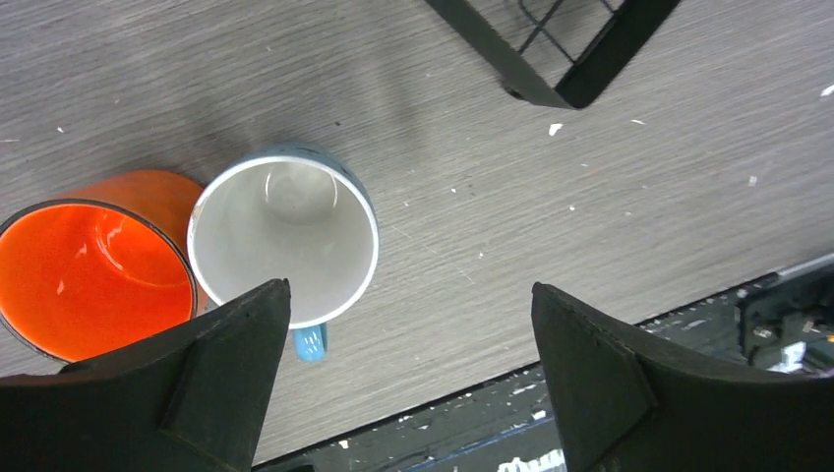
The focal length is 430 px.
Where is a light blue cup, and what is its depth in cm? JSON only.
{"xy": [282, 225], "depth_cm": 28.6}
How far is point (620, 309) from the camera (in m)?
0.366
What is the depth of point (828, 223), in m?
0.374
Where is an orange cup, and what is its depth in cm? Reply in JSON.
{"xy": [99, 287], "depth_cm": 25.1}
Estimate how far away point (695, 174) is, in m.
0.332
